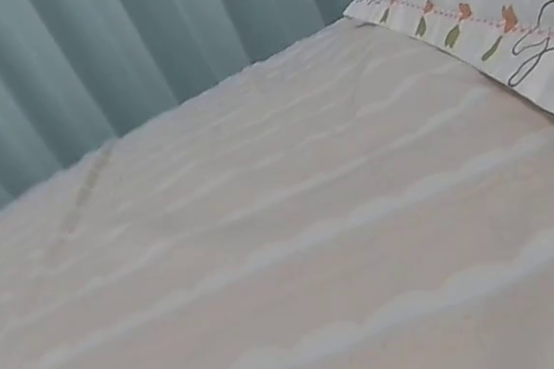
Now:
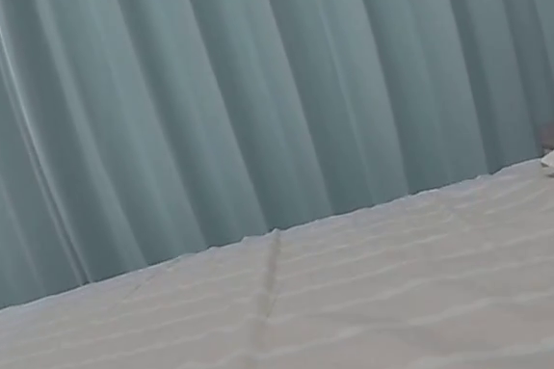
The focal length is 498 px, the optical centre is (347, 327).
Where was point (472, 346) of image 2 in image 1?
[199, 221]
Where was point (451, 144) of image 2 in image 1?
[287, 11]
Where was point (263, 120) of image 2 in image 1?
[90, 31]
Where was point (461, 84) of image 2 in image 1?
out of view
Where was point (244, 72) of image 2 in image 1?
out of view
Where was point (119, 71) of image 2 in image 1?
out of view
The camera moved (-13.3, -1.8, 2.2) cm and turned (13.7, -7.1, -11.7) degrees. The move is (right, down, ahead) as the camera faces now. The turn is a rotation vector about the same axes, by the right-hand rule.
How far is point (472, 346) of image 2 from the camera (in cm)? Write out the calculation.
In image 1: (199, 221)
Lens distortion: small
With the camera's turn undone = (199, 221) rotated by (-13.7, 7.1, 11.7) degrees = (278, 322)
Shift in x = 278 − 472 = -194 px
Pixels from centre = 278 − 347 = -69 px
Depth = (focal length × move right − pixels from centre × move ahead) ÷ shift = (498 × (-13.3) − (-69) × 2.2) ÷ (-194) = (-6623.4 − (-151.8)) ÷ (-194) = -6471.6 ÷ (-194) = 33.4 cm
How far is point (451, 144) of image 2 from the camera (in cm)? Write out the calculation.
In image 1: (287, 11)
Lens distortion: too large to triangulate
Depth by eye ≈ 117.2 cm
